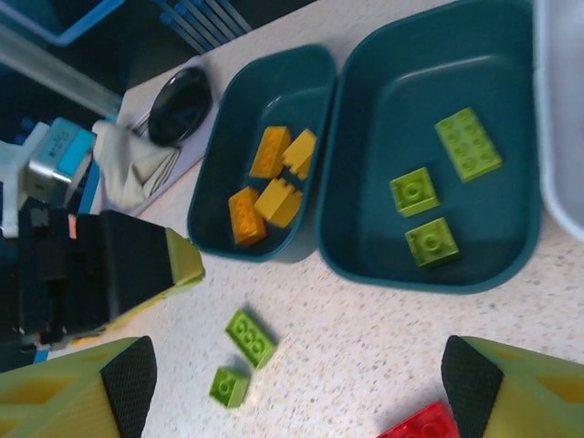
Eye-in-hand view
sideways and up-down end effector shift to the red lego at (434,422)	Right: 10.1 cm / down: 17.1 cm.
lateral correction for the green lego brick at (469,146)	Right.
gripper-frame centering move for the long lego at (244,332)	Left: 5.7 cm / down: 20.9 cm.
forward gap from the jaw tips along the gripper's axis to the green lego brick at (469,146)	23.9 cm.
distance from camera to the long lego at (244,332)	39.1 cm.
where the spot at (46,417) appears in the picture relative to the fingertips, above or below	Below.
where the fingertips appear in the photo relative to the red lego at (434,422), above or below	Above.
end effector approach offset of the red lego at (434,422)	9.9 cm.
